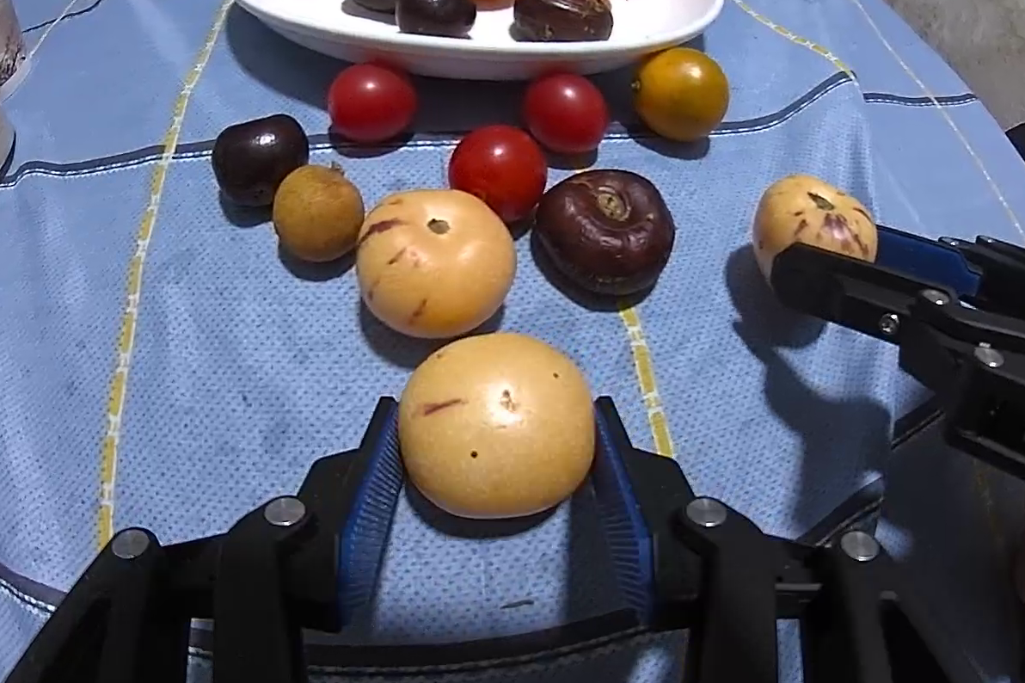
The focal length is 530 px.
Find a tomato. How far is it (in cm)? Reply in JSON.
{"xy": [499, 163], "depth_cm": 14.8}
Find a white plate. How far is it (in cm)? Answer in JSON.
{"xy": [680, 0], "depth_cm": 23.8}
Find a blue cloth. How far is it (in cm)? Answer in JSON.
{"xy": [97, 299], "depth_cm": 14.2}
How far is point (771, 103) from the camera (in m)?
0.22
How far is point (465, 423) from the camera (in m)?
0.10
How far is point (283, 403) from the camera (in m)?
0.13
